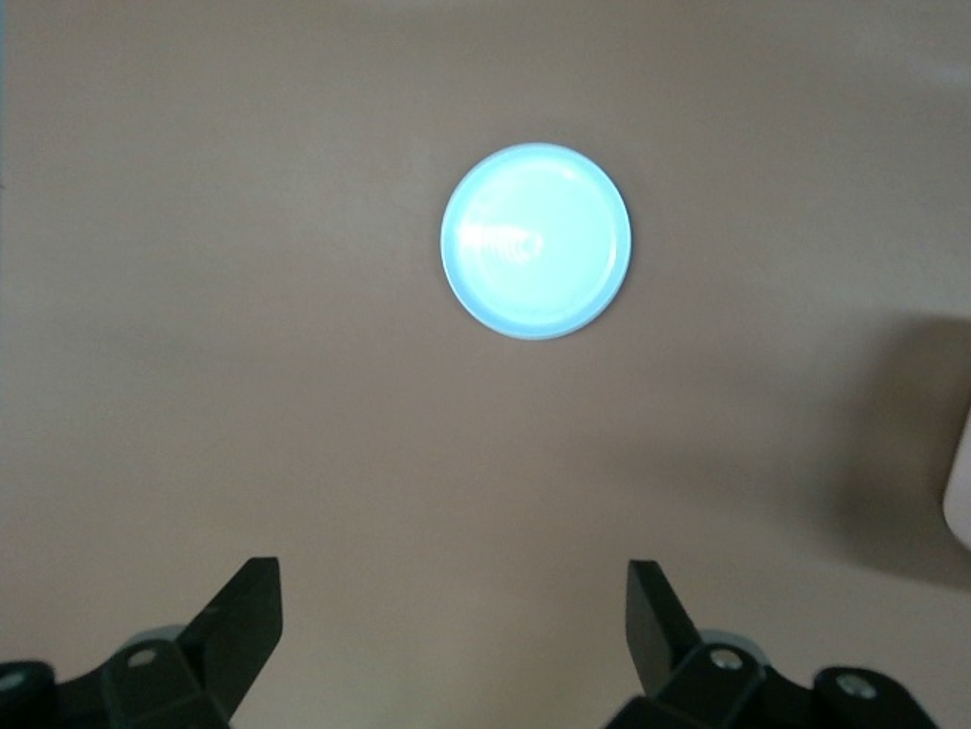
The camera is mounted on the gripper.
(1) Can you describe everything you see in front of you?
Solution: A light blue, round, plate-like object lies on a plain beige-grey surface, with bright reflections on it. Two black gripper fingers reach in from the bottom of the view. At the right edge, part of a pale object is visible next to a dark shadow.
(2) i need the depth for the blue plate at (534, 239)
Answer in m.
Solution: 0.586 m
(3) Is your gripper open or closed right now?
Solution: It is open, with a wide gap between the fingers.
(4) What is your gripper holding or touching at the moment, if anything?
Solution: My gripper isn't holding or touching anything that I can see.
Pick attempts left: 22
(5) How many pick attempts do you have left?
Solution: I have 22 pick attempts left.
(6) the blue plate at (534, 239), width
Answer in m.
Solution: 0.188 m
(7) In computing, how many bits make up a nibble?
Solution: Four bits
